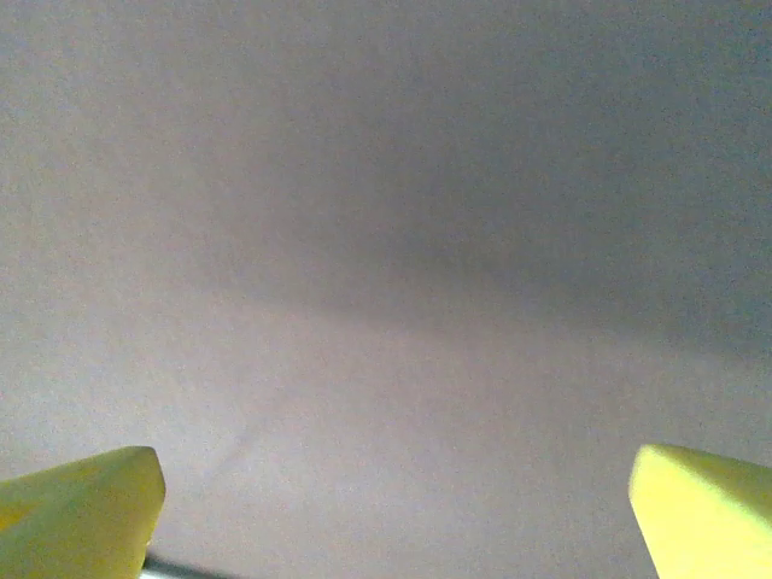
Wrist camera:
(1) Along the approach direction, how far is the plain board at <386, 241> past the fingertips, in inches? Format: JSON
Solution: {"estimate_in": 2.9}
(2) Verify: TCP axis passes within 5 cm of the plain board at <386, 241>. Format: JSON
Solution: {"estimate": true}
